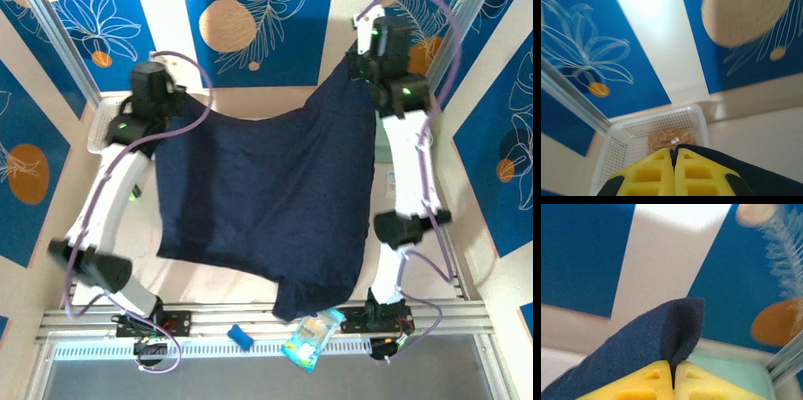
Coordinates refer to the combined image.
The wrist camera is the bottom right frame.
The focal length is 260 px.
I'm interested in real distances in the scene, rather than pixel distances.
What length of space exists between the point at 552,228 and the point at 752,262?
1.021ft

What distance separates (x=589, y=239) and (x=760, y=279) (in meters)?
0.285

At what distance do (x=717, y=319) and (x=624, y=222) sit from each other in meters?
0.262

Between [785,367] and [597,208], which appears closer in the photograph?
[597,208]

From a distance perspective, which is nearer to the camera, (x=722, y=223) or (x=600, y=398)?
(x=600, y=398)

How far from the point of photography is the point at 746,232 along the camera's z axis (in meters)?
0.371

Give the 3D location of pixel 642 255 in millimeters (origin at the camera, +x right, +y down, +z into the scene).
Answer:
(-47, -73, 407)

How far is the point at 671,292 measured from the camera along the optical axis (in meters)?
0.467

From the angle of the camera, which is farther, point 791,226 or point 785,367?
point 785,367

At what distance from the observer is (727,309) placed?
19.45 inches

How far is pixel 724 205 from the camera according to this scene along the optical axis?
13.45 inches

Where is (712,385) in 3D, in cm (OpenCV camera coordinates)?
(1.1, 2.3, 7.5)

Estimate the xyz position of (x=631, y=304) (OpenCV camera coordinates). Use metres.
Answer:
(-0.077, 0.004, 0.492)

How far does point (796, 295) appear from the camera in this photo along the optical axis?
46.2 centimetres

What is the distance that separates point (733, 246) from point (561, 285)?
30.4 cm

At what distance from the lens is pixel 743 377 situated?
582 mm

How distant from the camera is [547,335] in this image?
0.572 metres

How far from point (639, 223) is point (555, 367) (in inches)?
14.96

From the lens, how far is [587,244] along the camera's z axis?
395mm

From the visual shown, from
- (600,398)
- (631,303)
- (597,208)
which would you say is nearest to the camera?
(600,398)

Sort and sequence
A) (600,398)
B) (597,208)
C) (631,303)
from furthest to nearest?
(631,303) → (597,208) → (600,398)

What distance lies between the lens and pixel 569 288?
1.530 ft

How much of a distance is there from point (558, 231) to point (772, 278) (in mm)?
348
